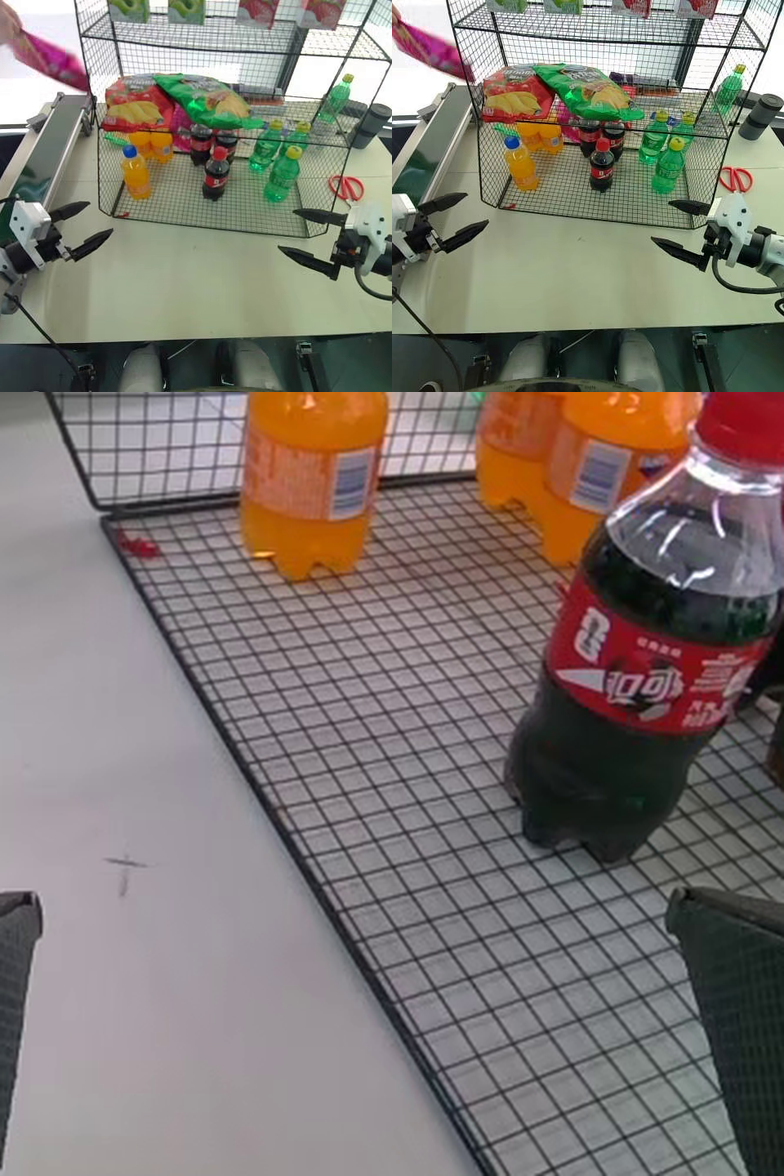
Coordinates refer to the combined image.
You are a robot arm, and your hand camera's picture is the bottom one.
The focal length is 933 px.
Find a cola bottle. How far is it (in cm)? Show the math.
Pixel: (650, 647)
Edges: (577, 571), (761, 656)
Size in the image = sqrt((761 - 577)**2 + (656 - 571)**2) = 203 px
Actual size ~ 6.1 cm
Distance = focal length * actual size / size in the image = 933 * 6.1 / 203 = 28.0 cm
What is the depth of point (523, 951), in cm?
30.8
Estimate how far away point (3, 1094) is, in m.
0.09
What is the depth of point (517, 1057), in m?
0.28
